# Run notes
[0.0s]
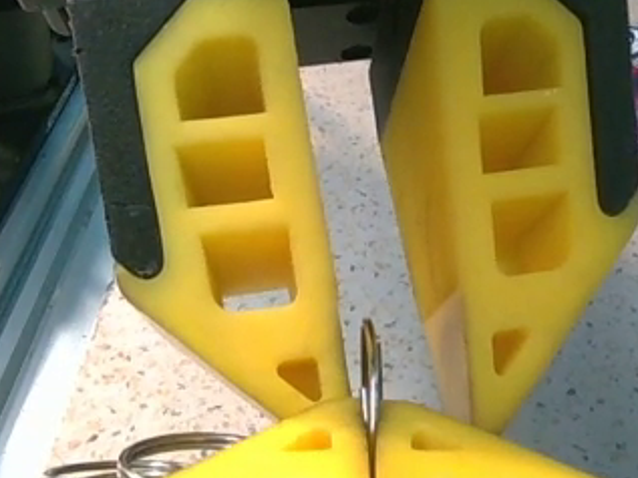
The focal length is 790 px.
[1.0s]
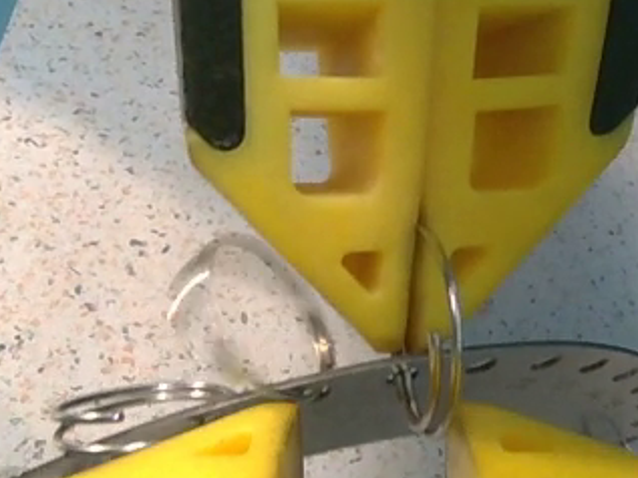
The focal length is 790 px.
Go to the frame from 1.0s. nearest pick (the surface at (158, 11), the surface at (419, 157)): The surface at (419, 157).
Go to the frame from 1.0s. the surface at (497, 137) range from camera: 96 mm.
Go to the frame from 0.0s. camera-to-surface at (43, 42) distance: 373 mm.
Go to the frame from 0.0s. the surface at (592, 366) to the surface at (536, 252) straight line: 243 mm.
